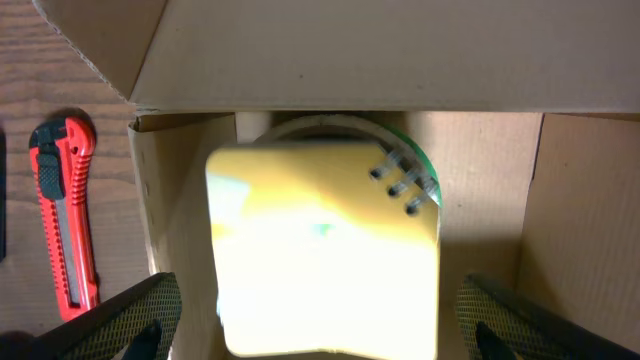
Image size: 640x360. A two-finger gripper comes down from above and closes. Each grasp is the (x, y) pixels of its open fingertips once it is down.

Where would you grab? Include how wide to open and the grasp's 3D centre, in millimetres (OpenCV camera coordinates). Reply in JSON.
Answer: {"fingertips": [[34, 217], [103, 228]], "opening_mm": 48, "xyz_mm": [-168, 30, 217]}

